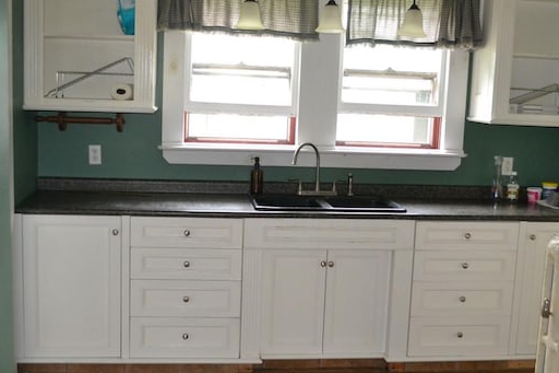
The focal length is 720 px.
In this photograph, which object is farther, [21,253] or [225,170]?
[225,170]

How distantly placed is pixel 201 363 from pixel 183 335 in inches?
6.8

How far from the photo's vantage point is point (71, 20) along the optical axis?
12.0 ft

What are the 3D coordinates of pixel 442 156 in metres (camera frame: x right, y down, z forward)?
(0.92, -0.17, 4.06)

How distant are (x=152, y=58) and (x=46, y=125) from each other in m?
0.75

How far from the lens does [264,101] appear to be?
13.0 ft

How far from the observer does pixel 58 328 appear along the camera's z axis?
3.44 metres

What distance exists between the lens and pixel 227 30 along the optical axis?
3.73 m

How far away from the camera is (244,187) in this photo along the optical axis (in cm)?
399

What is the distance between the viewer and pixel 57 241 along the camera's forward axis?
3.38m

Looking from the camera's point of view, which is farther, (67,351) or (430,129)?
(430,129)

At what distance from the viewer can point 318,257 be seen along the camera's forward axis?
3531 millimetres

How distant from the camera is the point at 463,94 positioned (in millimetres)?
4045

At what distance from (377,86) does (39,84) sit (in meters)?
1.81

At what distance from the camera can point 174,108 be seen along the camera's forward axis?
3.87 meters

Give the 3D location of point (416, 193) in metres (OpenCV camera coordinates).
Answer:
(0.78, 0.04, 4.13)

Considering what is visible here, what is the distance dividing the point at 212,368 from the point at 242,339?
0.75ft

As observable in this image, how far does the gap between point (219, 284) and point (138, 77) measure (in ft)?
3.60

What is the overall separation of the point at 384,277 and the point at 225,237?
0.83 m

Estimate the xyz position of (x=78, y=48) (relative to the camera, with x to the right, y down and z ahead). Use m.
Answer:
(-1.03, -0.70, 3.64)
